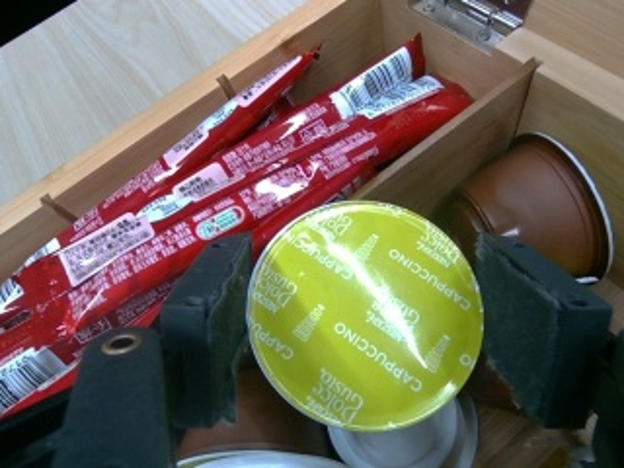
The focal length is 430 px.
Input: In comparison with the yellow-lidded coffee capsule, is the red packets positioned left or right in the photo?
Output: Left.
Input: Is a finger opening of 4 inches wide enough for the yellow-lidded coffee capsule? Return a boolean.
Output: True
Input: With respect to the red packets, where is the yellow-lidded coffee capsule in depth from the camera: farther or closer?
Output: Closer.
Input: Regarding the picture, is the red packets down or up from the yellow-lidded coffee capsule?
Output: Up.
